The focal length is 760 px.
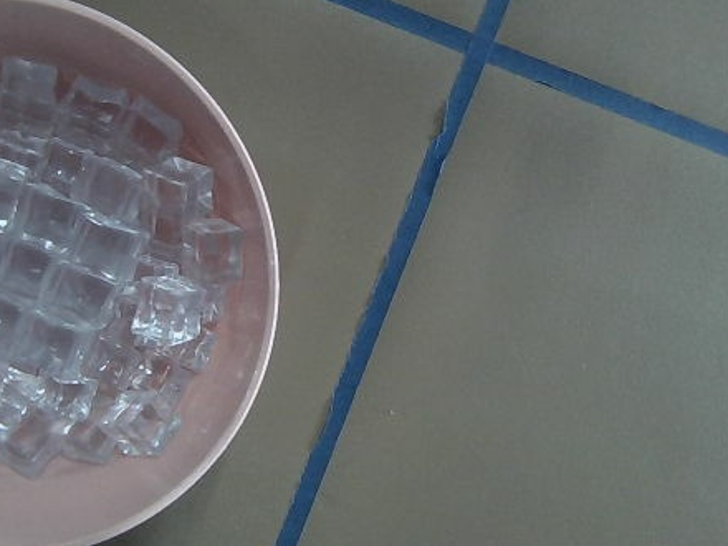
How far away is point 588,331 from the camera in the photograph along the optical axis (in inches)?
14.96

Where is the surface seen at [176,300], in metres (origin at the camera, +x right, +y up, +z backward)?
(-0.078, -0.011, -0.314)

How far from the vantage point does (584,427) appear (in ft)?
1.255

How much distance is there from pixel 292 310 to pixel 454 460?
4.28 inches

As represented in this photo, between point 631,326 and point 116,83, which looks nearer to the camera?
point 116,83

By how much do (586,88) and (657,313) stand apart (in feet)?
0.372

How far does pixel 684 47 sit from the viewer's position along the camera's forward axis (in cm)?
37.7

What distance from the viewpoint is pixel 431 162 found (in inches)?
14.50

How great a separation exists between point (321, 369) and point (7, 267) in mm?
150

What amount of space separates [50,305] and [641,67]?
28.9cm

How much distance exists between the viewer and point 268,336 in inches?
10.68

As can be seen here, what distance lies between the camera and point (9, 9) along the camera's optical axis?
0.264 metres

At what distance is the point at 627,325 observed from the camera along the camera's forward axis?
1.252 feet

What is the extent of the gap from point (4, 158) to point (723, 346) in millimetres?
342

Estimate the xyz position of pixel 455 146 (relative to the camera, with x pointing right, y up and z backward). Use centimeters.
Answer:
(4.3, 6.0, -36.9)

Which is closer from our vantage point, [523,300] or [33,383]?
[33,383]

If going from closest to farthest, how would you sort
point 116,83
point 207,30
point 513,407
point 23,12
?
point 23,12 < point 116,83 < point 207,30 < point 513,407

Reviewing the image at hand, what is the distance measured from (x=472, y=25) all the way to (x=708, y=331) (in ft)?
0.612

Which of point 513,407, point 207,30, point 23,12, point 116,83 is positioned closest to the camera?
point 23,12

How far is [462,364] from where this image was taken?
0.375 metres

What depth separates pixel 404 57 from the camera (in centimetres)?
36.5

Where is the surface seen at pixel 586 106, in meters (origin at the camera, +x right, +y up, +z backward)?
(0.104, 0.078, -0.374)

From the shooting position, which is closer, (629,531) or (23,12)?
(23,12)
